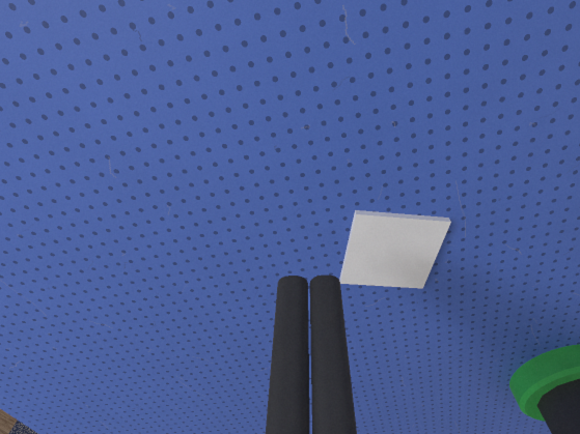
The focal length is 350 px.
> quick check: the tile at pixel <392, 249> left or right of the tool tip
I'd say right.
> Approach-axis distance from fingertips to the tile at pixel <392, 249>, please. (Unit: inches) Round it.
The tile at pixel <392, 249>: 2 in.
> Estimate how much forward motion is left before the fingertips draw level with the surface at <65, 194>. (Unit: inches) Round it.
Roughly 2 in.
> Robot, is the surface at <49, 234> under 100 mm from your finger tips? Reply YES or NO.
NO.
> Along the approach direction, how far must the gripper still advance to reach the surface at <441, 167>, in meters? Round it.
0.06 m forward.
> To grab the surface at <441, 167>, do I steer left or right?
Going by the photo, right.
